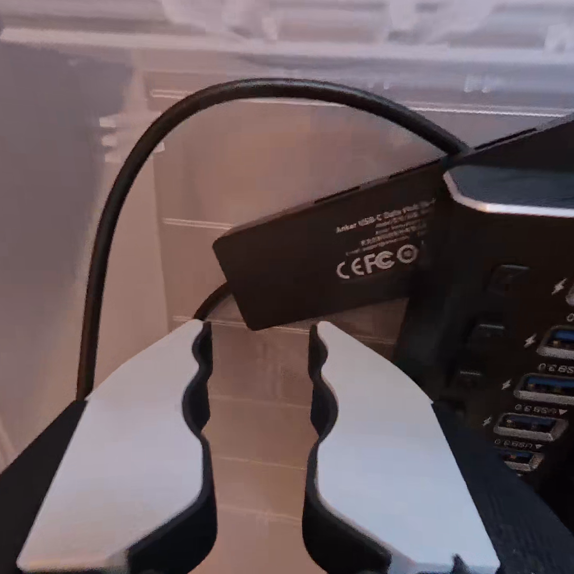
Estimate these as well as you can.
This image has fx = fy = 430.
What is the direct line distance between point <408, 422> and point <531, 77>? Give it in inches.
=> 3.5 inches
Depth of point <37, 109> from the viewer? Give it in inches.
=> 5.2 inches
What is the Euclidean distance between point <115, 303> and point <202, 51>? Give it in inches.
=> 3.3 inches
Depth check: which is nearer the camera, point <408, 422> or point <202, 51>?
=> point <408, 422>
